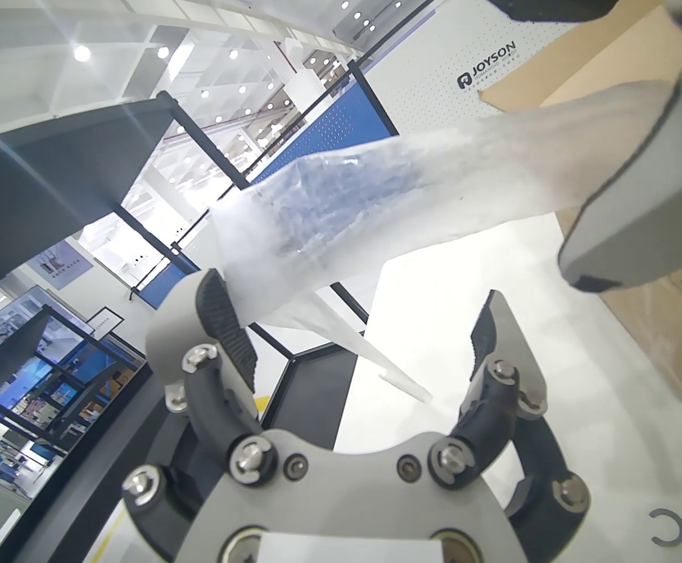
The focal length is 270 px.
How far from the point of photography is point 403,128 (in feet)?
6.629

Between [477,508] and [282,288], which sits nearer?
[477,508]

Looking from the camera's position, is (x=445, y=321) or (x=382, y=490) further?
(x=445, y=321)

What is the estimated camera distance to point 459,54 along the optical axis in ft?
5.435

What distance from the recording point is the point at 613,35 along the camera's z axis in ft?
0.570

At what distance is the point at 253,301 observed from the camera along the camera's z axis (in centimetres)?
11.4

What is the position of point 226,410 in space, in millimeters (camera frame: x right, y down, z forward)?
(-30, 34, 71)

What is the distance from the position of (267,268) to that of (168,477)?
0.072 m

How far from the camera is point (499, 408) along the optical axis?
6.9 cm

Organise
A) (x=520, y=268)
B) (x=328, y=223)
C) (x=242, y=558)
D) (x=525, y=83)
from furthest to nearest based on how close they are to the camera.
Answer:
(x=520, y=268) > (x=525, y=83) > (x=328, y=223) > (x=242, y=558)

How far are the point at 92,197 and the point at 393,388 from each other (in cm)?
67.2

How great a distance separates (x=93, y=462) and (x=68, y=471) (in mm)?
78

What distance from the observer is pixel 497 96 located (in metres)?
0.236

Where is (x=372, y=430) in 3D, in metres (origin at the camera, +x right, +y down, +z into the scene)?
(0.032, 0.154, 0.274)

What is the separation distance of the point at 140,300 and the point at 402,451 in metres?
4.648

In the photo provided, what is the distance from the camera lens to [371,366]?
1.121 ft

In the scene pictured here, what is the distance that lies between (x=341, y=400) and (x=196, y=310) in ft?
1.973

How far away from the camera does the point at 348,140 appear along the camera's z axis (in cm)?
216.4

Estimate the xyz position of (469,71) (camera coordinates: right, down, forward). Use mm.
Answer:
(859, -1424, 1696)

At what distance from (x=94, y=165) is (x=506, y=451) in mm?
679

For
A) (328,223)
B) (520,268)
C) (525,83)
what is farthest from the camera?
(520,268)

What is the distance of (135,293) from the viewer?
3.737 m

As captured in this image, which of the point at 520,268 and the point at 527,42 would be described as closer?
the point at 520,268
